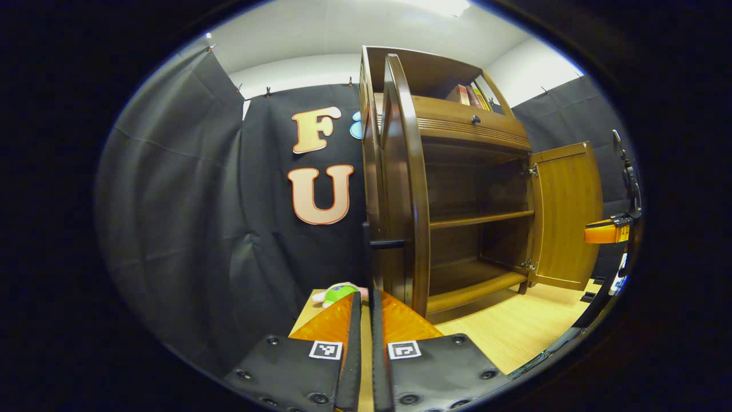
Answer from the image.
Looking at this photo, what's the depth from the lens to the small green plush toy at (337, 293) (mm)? 591 mm.
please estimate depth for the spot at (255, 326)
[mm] 574 mm.
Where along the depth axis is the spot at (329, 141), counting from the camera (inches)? 35 in.
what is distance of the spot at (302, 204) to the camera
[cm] 89 cm.
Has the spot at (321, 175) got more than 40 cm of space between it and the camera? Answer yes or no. Yes.
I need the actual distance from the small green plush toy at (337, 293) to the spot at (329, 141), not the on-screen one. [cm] 80 cm.
